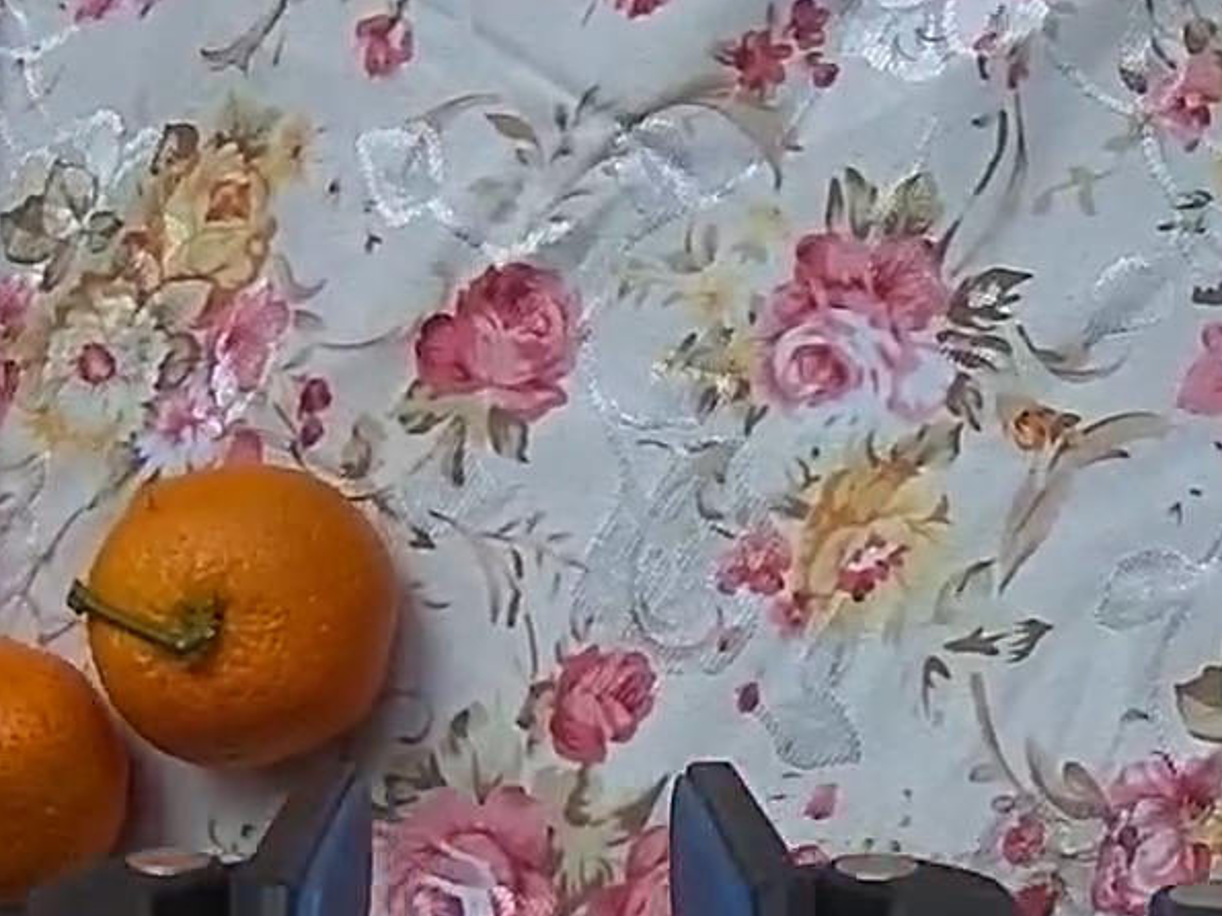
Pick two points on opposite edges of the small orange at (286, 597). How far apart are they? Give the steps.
Physical span: about 4.2 cm
Endpoints: (95, 661), (392, 562)
Span in the image = sqrt((392 - 95)^2 + (661 - 562)^2) = 313 px
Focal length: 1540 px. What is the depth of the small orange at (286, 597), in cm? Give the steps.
Distance from the camera = focal length * physical span / span in the image = 1540 * 4.2 / 313 = 20.7 cm
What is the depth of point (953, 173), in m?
0.212
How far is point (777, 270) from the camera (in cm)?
21.6
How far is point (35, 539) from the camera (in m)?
0.231
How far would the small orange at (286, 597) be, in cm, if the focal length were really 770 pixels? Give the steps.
Distance from the camera = focal length * physical span / span in the image = 770 * 4.2 / 313 = 10.3 cm
